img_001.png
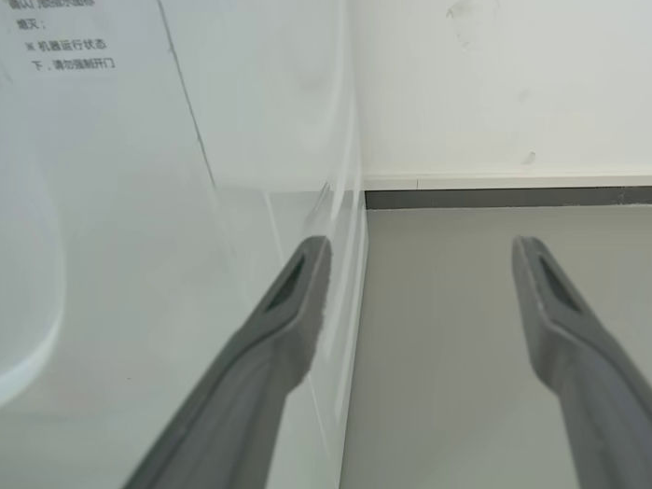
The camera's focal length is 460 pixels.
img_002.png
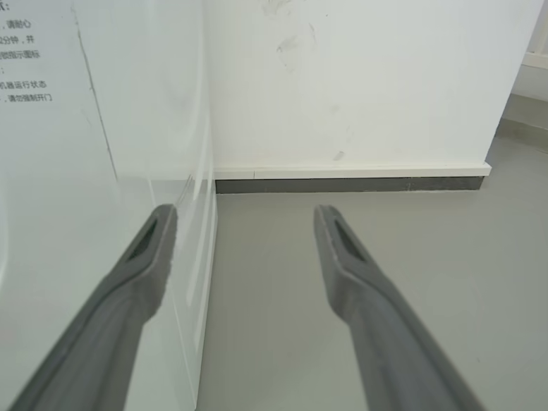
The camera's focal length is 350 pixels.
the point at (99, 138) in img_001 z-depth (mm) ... 193
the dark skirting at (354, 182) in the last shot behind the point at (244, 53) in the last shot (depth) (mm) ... 185
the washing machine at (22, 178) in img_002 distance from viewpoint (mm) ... 183
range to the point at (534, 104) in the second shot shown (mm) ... 1278
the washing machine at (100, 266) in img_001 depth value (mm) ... 238
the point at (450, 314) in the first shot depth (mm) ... 675
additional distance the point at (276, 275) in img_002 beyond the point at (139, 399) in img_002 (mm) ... 347
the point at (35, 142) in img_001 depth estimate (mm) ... 198
